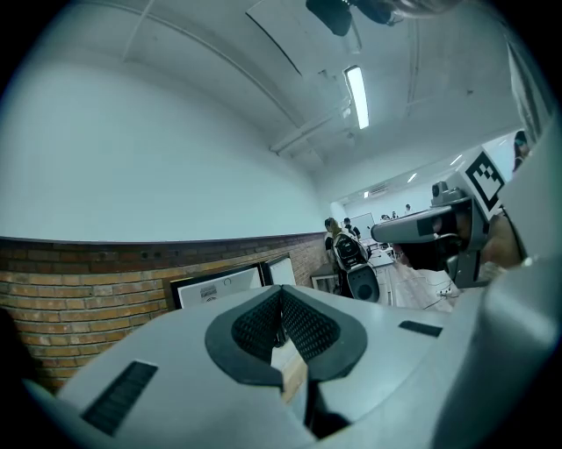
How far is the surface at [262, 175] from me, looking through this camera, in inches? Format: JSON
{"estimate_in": 58.8}
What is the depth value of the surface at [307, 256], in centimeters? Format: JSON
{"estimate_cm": 213.3}
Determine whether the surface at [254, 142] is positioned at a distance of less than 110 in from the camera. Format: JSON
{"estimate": true}
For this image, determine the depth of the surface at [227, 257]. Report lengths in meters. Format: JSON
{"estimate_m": 0.982}
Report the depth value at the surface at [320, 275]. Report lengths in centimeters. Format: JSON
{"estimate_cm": 196.2}
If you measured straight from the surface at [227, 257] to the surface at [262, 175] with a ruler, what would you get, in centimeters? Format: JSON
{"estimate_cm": 99.2}
